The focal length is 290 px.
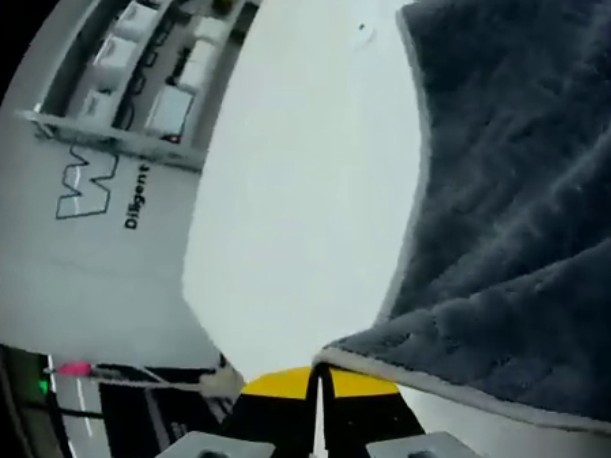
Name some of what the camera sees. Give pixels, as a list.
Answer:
- grey towel (554,185)

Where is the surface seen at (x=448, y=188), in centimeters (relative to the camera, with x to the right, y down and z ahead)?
(9.6, -2.8, 17.6)

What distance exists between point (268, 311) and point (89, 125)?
5.869ft

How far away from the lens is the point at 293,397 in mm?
80

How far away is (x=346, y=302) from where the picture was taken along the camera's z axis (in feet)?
0.779

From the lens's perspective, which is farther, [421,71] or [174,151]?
[174,151]

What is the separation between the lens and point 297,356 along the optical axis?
0.279 metres

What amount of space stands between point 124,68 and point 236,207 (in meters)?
1.720

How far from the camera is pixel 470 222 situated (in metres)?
0.160

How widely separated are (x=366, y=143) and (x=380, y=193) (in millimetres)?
55

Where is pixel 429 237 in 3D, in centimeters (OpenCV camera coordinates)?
(8.2, 0.5, 17.8)

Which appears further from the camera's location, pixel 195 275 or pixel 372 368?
pixel 195 275

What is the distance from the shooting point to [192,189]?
92.14 inches

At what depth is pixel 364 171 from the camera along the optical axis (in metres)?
0.249

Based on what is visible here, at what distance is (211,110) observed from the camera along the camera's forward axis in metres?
2.323

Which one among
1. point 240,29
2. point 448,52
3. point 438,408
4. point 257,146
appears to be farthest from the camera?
point 240,29

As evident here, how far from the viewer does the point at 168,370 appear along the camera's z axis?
201.9cm

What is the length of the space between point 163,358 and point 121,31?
8.345ft
